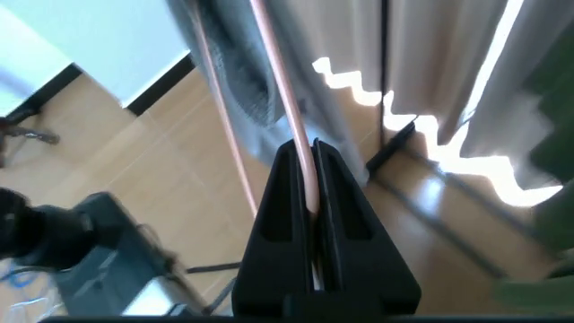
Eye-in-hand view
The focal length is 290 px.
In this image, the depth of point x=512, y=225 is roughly 860 mm.
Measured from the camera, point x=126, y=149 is 1633 mm away.
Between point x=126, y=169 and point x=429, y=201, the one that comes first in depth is point x=429, y=201.
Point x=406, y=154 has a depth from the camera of 1048 mm.
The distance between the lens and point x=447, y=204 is 942 mm.
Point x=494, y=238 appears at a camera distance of 862 mm.
